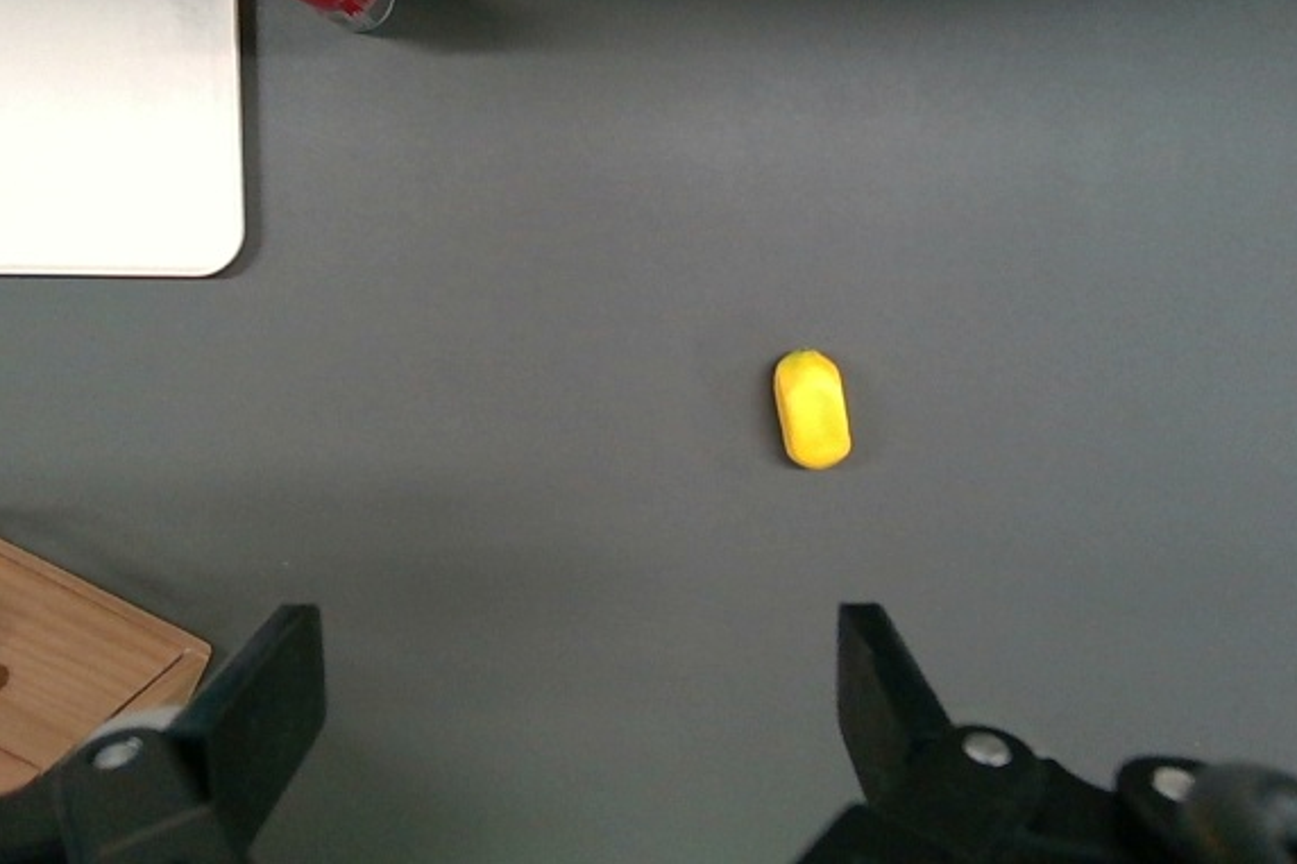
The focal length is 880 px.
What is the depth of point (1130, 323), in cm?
61.1
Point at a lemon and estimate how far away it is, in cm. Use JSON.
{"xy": [812, 407], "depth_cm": 57.7}
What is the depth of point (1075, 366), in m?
0.614
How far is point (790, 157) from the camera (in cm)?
60.3
